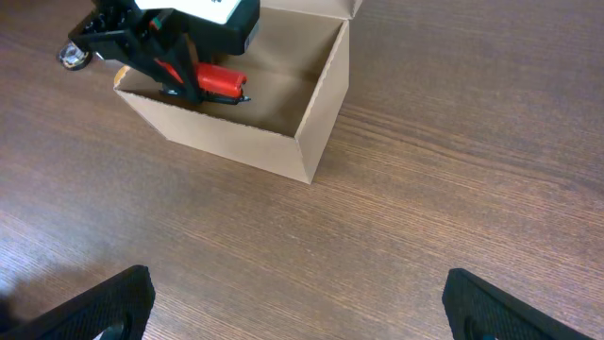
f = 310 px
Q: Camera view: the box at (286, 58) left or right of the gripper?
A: Looks like left.
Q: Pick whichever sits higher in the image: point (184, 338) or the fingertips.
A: In the image, the fingertips appear higher than point (184, 338).
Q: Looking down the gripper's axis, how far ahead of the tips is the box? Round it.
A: 32 cm in the pointing direction.
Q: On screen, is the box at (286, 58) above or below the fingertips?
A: The box at (286, 58) appears above the fingertips in the image.
